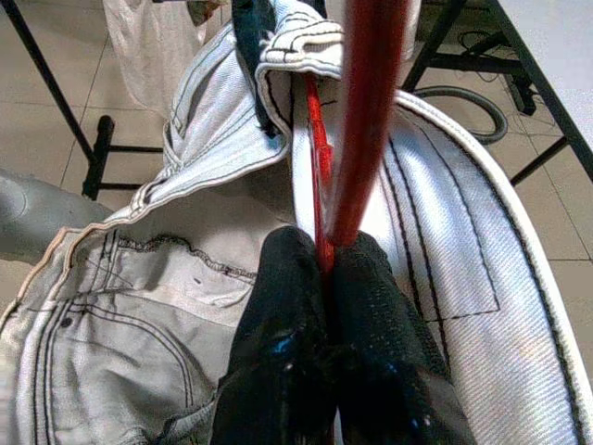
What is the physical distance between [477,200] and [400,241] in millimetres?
23

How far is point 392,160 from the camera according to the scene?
4.41 inches

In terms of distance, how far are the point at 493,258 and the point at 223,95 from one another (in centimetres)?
15.1

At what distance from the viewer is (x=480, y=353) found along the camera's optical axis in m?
0.086

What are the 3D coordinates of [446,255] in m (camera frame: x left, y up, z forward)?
(-0.039, -0.009, 0.098)

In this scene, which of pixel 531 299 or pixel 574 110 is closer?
pixel 531 299

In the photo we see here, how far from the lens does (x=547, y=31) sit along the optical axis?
0.476 meters

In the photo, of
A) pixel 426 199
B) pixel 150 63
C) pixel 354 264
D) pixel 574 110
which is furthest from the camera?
pixel 150 63

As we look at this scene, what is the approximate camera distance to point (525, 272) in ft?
0.281

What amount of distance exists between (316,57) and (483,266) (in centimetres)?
6.7

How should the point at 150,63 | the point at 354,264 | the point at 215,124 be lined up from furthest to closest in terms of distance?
1. the point at 150,63
2. the point at 215,124
3. the point at 354,264

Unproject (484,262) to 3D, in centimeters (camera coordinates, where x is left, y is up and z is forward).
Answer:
(-4.6, -1.1, 9.2)

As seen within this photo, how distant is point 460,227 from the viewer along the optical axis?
0.095m

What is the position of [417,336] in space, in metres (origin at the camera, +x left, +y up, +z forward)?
(-0.019, -0.019, 0.061)

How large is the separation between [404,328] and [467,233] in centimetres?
4.5

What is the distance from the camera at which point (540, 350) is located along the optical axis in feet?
0.257

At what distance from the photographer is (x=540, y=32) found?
471mm

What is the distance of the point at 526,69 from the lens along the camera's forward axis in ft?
1.453

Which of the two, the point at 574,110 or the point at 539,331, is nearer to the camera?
the point at 539,331

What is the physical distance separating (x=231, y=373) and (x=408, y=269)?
0.193 feet

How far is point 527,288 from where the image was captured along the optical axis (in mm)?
84

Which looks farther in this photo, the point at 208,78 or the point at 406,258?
the point at 208,78

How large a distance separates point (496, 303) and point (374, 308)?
4.2 centimetres
